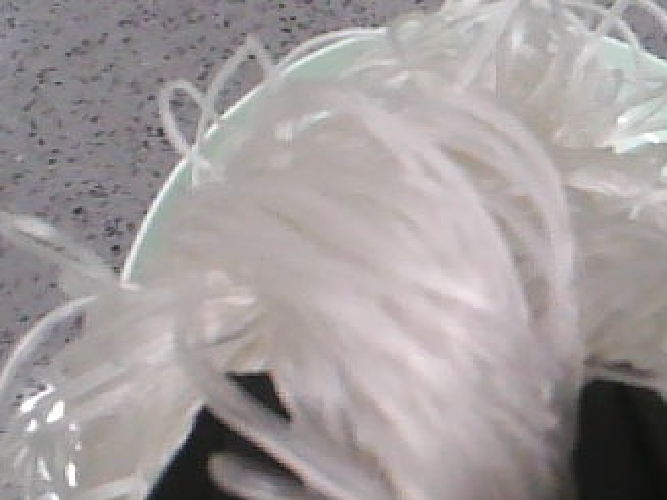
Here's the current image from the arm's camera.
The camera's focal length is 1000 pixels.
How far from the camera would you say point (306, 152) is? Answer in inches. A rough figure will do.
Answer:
5 inches
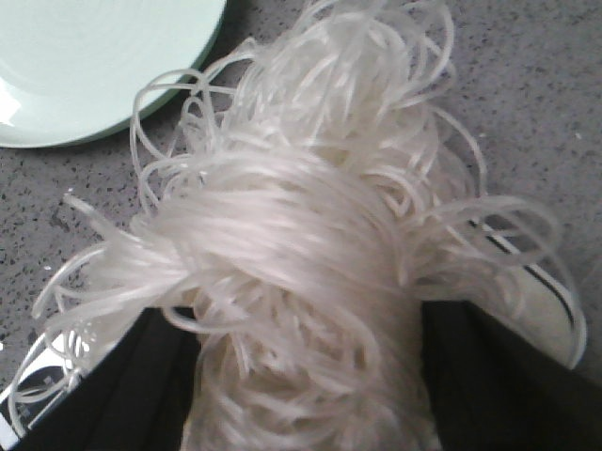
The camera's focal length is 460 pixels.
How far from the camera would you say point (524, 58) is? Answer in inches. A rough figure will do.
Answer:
9 inches
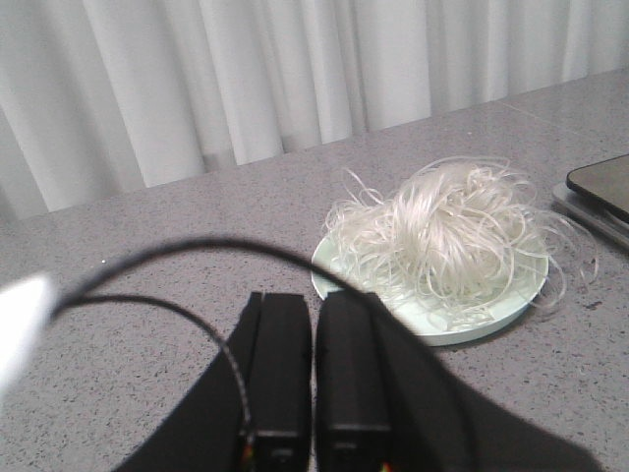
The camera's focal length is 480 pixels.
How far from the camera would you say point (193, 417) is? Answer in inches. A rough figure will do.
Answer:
3 inches
